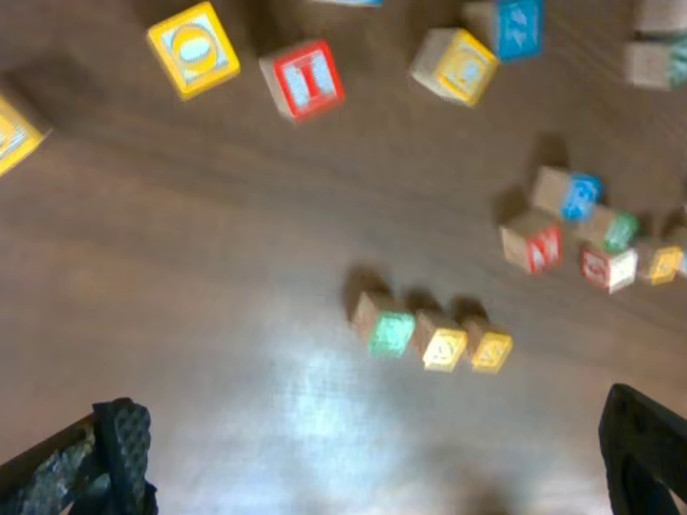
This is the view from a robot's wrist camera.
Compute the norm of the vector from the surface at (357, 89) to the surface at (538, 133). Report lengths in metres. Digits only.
0.145

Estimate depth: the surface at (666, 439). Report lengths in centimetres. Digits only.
7.3

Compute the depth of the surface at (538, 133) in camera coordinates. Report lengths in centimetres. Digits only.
32.6

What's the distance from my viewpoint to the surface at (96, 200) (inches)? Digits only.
9.4

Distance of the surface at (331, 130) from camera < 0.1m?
nope

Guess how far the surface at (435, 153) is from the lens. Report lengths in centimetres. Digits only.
30.2

